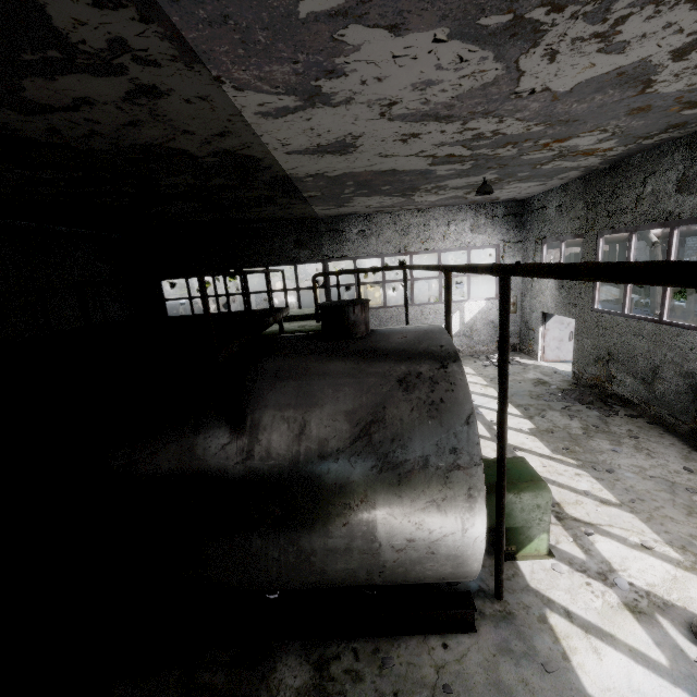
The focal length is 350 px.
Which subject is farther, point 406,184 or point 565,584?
point 406,184

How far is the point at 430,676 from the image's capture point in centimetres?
402

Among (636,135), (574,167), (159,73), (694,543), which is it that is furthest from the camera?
(574,167)

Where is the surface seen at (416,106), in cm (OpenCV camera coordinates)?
(101, -361, 519)

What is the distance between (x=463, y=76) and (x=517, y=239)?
12928mm

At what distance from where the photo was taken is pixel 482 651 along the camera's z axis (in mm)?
4230

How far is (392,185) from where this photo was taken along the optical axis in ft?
34.1

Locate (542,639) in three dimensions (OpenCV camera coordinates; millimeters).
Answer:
(2401, 3598, 4305)

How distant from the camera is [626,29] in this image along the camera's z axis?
3771 millimetres

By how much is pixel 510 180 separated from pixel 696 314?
67.8ft

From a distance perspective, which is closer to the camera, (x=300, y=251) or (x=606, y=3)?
(x=606, y=3)

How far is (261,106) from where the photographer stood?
4.79 metres

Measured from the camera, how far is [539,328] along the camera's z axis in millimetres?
14828

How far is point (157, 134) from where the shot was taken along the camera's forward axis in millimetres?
5414

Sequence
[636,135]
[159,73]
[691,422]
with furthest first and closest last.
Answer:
[691,422], [636,135], [159,73]

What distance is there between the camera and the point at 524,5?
10.7 feet

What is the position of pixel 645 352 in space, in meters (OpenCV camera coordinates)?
(7.97, 0.10, 9.36)

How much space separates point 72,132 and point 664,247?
160ft

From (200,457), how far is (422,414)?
2472 millimetres

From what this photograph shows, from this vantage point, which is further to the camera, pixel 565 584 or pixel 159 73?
pixel 565 584

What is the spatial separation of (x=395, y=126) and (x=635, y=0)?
3265mm

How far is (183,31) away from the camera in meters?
3.22

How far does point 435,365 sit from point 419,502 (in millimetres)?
1526
